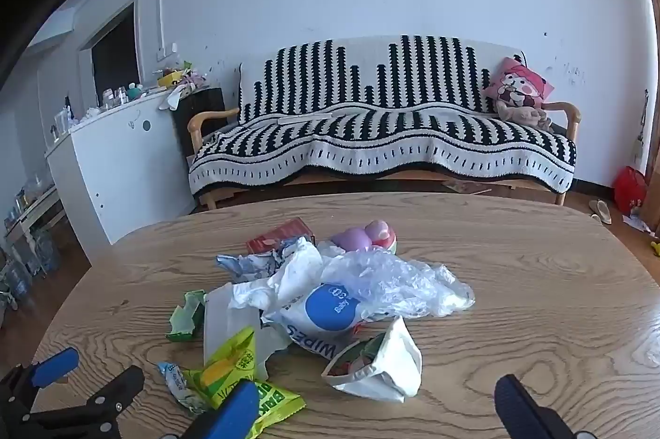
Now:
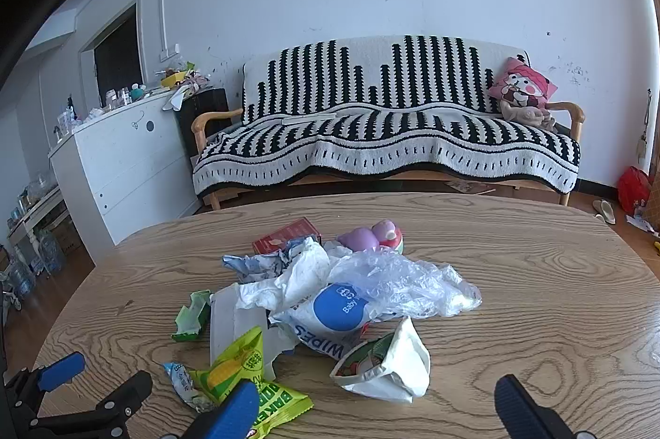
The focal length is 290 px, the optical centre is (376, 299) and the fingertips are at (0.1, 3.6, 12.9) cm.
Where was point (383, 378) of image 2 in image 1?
[374, 377]
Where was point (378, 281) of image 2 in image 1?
[370, 281]
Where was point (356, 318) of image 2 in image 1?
[348, 318]
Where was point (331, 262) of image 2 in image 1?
[324, 262]
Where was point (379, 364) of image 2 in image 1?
[370, 363]
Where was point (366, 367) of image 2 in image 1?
[358, 367]
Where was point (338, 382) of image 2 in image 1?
[330, 382]
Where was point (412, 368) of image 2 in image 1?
[403, 367]
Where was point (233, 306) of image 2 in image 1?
[226, 305]
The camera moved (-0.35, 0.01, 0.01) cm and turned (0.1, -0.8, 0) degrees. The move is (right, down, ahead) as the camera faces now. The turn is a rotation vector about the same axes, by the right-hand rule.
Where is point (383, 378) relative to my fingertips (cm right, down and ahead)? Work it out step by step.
Same point in image 1: (374, 377)
Lens distortion: small
With the camera's turn undone = (374, 377) rotated by (-0.1, 0.8, 0) degrees = (378, 378)
Disparity in x = 378 - 383 = -5 px, too small to triangulate
Depth ≈ 19.2 cm
Right of the camera = (x - centre x) × depth / focal length = (383 - 376) × 19.2 / 290 = 0.5 cm
Down from the camera = (y - centre y) × depth / focal length = (378 - 299) × 19.2 / 290 = 5.2 cm
From the fingertips = (right, down, depth) - fingertips = (0.5, 5.2, 19.2) - (0.1, 3.6, 12.9) = (0.4, 1.6, 6.3) cm
Would closing now pinch that exact spot? no
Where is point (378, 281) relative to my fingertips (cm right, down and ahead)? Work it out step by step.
Same point in image 1: (370, 281)
Lens distortion: small
With the camera's turn undone = (370, 281) rotated by (-0.1, 0.8, 0) degrees = (374, 282)
Disparity in x = 374 - 378 = -4 px, too small to triangulate
Depth ≈ 25.3 cm
Right of the camera = (x - centre x) × depth / focal length = (378 - 376) × 25.3 / 290 = 0.2 cm
Down from the camera = (y - centre y) × depth / focal length = (281 - 299) × 25.3 / 290 = -1.6 cm
From the fingertips = (right, down, depth) - fingertips = (0.2, -1.6, 25.3) - (0.1, 3.6, 12.9) = (0.1, -5.2, 12.4) cm
Would closing now pinch that exact spot? no
